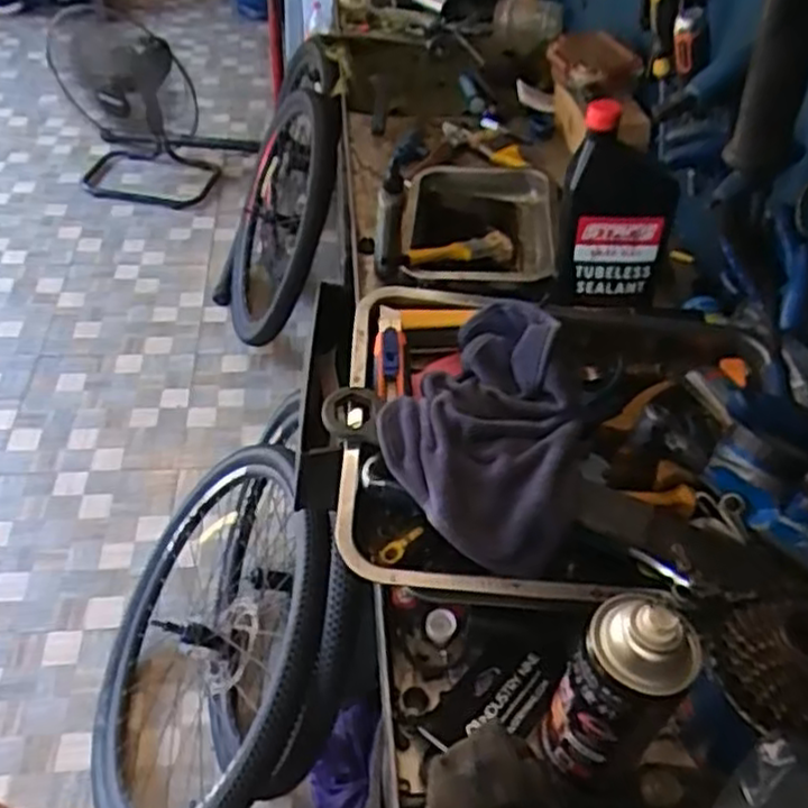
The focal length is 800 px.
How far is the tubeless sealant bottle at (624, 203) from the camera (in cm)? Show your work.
Edges: (611, 97), (577, 304)
True size ~ 21.2 cm
Size in the image = sqrt((611 - 577)**2 + (304 - 97)**2) = 210 px
Distance from the camera = focal length * true size / size in the image = 800 * 21.2 / 210 = 80.8 cm
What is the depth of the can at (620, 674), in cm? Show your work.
Edges: (667, 599), (573, 779)
True size ~ 12.6 cm
Size in the image = sqrt((667 - 573)**2 + (779 - 599)**2) = 203 px
Distance from the camera = focal length * true size / size in the image = 800 * 12.6 / 203 = 49.7 cm
